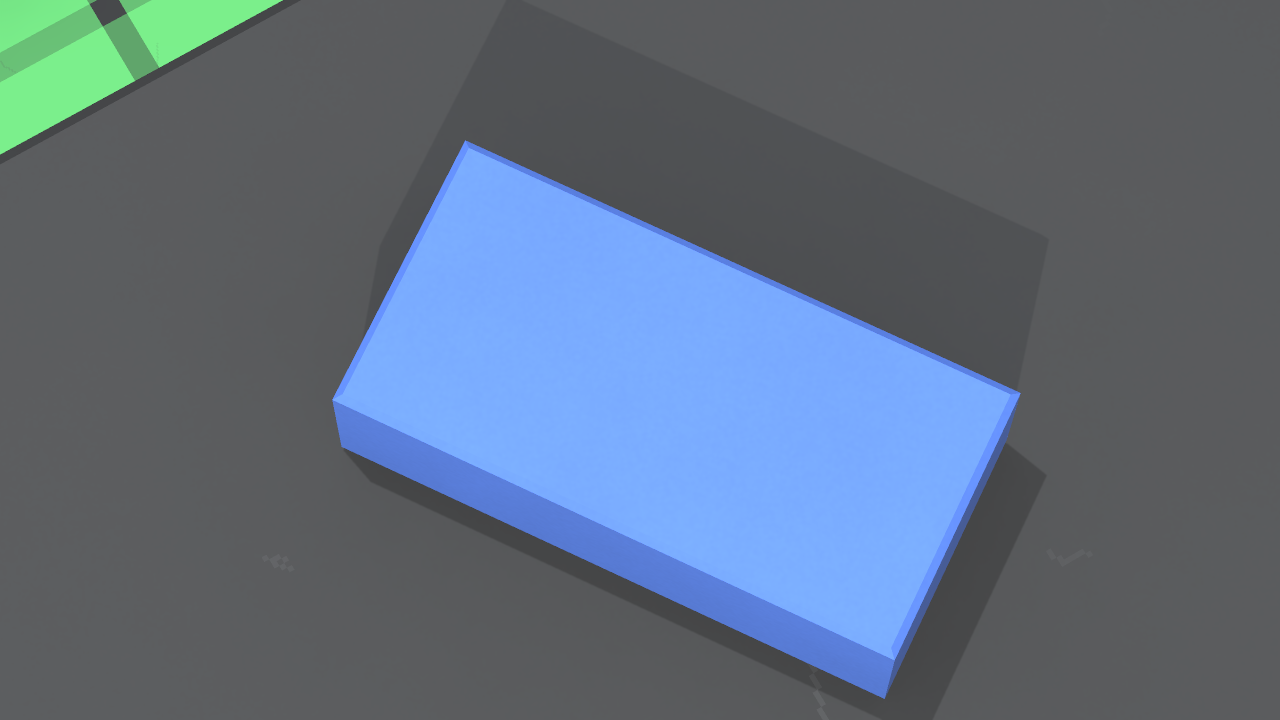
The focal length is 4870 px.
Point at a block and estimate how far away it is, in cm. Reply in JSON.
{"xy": [674, 418], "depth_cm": 63.3}
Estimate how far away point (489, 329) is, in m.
0.636
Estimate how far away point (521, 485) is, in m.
0.631
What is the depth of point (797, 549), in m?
0.628
